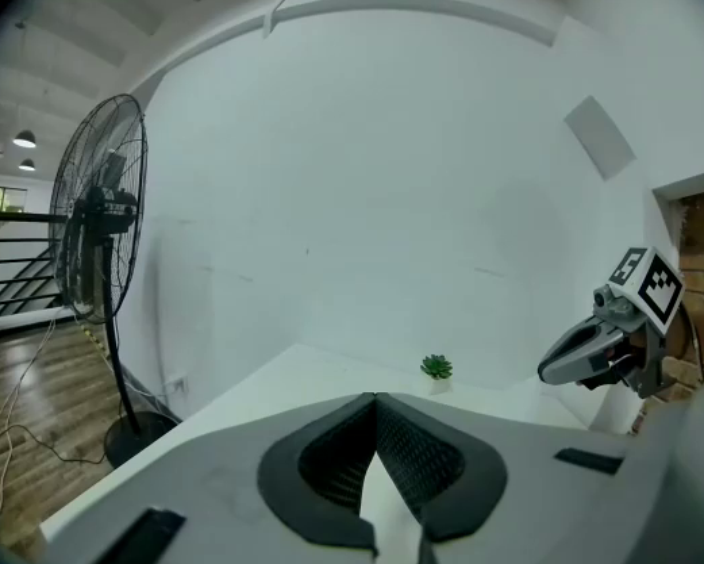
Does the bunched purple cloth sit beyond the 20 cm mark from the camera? can't see any bunched purple cloth
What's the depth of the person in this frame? person not found
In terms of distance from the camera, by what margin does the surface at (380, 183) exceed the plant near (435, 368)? about 9.5 cm
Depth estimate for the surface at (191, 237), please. about 64.4 cm
